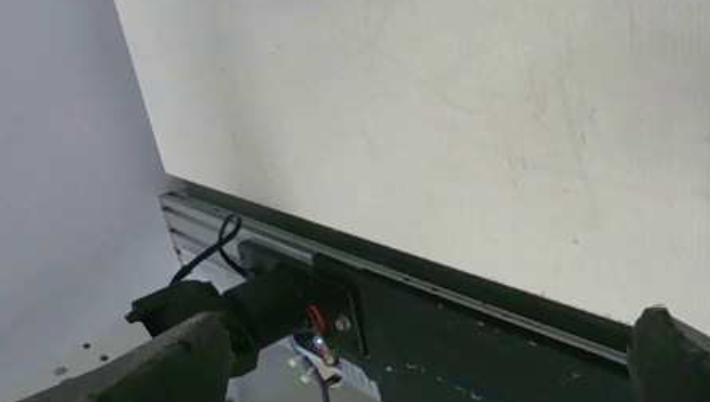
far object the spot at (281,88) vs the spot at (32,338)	the spot at (32,338)
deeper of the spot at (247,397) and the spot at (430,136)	the spot at (247,397)
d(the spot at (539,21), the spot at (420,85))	10.1 cm
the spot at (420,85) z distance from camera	42.2 cm
